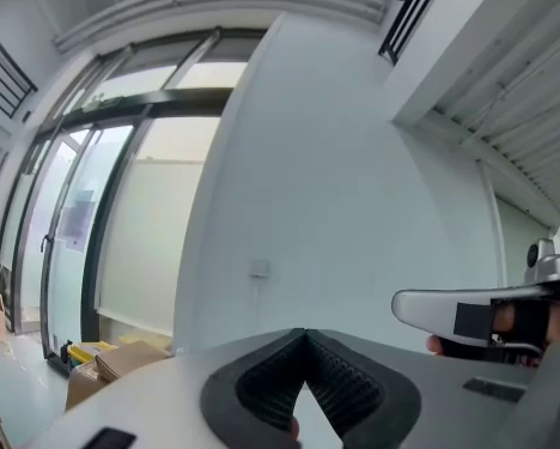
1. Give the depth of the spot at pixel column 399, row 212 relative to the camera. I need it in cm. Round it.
93 cm
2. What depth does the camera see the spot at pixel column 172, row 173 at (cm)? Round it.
130 cm
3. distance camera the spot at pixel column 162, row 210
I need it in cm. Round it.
121 cm
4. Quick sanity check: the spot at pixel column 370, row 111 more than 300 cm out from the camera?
No
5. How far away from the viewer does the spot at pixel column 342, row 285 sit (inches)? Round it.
31 in
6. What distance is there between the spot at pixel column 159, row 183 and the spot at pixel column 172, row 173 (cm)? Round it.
13 cm
